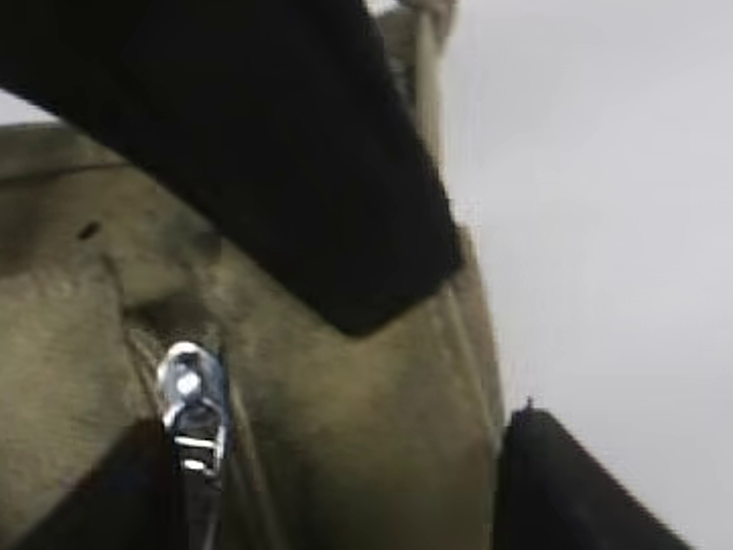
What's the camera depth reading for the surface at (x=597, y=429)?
35 centimeters
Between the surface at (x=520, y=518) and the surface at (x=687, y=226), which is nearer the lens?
The surface at (x=520, y=518)
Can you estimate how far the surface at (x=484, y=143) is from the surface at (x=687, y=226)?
8 centimeters
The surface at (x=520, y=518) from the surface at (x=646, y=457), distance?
26 centimeters
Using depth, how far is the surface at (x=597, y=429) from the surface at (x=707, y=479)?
4 centimeters
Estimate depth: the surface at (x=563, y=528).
9 centimeters
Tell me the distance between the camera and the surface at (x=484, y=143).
36 centimeters
